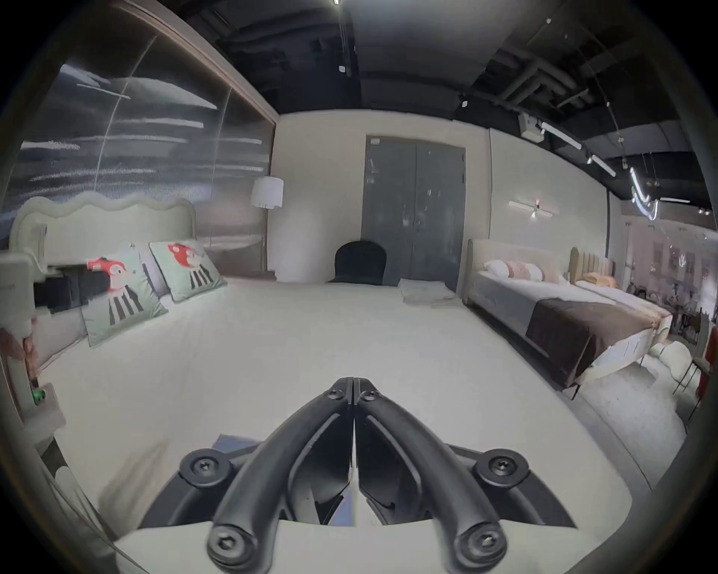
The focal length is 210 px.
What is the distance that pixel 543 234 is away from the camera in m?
2.545

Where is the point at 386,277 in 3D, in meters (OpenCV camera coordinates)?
(0.382, -0.143, 2.906)

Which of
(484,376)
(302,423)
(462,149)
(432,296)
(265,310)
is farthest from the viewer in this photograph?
(462,149)

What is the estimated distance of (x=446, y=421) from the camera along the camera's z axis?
337 millimetres

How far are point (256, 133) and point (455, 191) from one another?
2781 mm

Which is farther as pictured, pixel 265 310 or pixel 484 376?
pixel 265 310

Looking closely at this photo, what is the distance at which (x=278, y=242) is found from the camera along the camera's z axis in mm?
2779

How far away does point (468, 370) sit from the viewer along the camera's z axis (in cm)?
49.9

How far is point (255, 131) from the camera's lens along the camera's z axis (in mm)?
2012

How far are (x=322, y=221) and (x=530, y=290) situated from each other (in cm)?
255.7

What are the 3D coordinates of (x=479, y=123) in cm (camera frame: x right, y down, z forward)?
(183.7, -251.5, 225.8)

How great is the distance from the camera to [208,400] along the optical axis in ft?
1.072

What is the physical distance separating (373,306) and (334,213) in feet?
6.815

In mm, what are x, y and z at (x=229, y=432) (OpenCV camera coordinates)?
(-226, 252, 268)

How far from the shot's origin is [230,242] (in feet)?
6.540

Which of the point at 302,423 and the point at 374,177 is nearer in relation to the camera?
the point at 302,423

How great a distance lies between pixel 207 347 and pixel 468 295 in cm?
292.4

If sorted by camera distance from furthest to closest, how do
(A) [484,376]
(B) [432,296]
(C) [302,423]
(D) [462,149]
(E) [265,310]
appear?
(D) [462,149]
(B) [432,296]
(E) [265,310]
(A) [484,376]
(C) [302,423]

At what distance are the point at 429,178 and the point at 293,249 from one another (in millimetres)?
2117

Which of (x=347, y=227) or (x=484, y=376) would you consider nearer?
(x=484, y=376)

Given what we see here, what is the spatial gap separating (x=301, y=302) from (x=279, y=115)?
3.165 meters

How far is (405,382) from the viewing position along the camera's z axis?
0.458 m

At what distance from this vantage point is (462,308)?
3.310 ft
